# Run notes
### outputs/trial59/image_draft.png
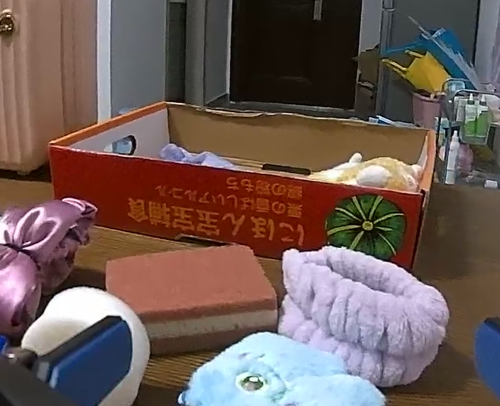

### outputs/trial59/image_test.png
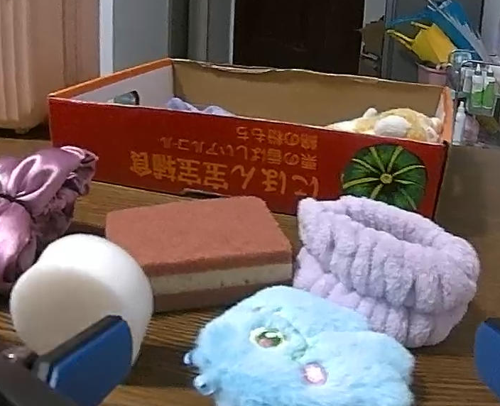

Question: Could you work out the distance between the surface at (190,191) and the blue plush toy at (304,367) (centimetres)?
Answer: 24.8 cm.

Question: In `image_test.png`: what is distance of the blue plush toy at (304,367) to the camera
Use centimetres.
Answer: 18.7 cm.

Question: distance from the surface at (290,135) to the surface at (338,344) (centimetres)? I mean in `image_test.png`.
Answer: 19.4 cm.

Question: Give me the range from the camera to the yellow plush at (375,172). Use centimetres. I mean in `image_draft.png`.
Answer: 38.6 cm.

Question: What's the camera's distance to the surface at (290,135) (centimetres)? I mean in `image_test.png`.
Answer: 36.5 cm.

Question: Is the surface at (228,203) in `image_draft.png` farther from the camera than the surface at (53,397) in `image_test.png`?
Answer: Yes.

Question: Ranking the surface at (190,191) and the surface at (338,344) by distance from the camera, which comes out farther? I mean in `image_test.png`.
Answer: The surface at (190,191).

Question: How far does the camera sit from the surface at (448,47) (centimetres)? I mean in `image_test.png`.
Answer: 236.3 cm.

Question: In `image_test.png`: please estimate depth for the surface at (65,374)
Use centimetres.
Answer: 10.0 cm.

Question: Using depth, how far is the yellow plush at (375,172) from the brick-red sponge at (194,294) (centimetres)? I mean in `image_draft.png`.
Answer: 16.8 cm.

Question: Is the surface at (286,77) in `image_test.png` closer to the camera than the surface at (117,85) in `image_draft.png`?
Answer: Yes.

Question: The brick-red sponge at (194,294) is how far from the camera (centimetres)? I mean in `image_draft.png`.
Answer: 30.6 cm.

